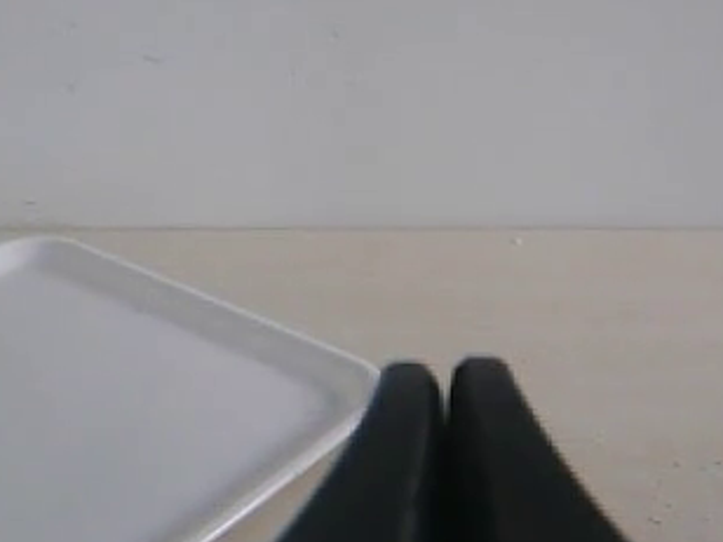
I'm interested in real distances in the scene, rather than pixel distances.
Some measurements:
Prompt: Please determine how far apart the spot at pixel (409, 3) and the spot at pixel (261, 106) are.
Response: 106 millimeters

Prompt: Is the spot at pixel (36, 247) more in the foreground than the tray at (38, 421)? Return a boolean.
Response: False

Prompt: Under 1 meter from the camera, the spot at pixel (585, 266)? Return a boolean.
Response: True

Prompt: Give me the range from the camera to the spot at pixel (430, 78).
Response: 670 millimeters

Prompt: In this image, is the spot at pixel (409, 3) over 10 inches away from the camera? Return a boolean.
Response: True

